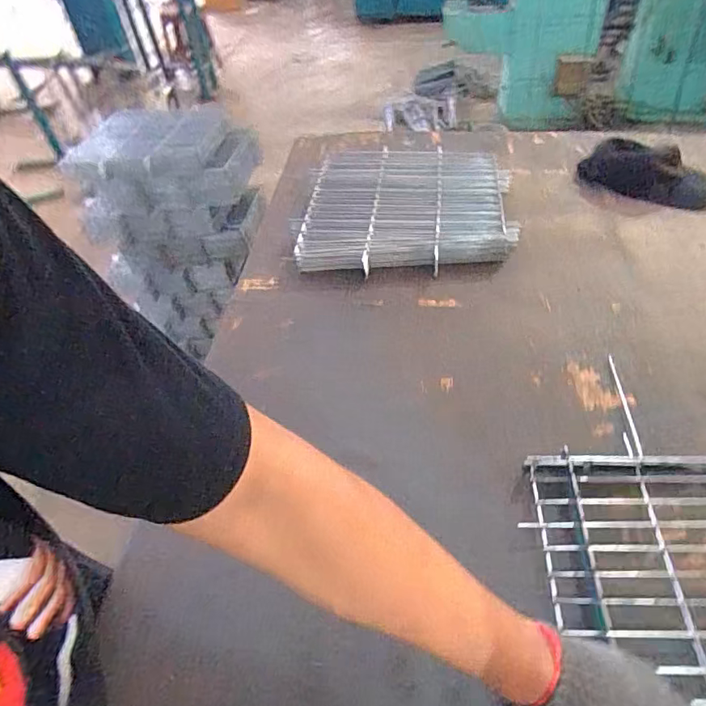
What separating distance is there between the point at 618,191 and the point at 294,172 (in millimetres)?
659

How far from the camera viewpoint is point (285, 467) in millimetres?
311

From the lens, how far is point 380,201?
2.940 feet

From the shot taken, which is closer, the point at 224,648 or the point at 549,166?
the point at 224,648

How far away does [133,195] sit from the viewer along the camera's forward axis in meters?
1.391

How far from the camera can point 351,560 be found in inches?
12.75

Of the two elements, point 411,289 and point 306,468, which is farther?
point 411,289

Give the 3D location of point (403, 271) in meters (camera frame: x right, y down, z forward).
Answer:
(0.087, -0.141, 0.834)

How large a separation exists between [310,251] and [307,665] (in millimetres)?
583

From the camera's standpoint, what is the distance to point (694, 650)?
0.417 m

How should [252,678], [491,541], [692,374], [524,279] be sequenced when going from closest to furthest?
[252,678]
[491,541]
[692,374]
[524,279]

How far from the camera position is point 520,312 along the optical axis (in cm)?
72.5

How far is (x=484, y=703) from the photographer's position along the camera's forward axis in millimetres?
418

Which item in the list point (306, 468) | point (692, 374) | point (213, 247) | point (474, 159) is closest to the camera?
point (306, 468)

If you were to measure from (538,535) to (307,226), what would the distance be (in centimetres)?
62.3

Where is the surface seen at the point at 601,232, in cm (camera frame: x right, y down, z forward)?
(44.3, -21.6, 83.8)

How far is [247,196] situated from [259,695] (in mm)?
1191

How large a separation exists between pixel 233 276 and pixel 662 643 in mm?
1392

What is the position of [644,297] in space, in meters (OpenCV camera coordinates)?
(0.456, -0.088, 0.733)

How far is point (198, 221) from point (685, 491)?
51.92 inches

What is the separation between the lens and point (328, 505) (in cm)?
31.7

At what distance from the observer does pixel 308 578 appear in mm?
330
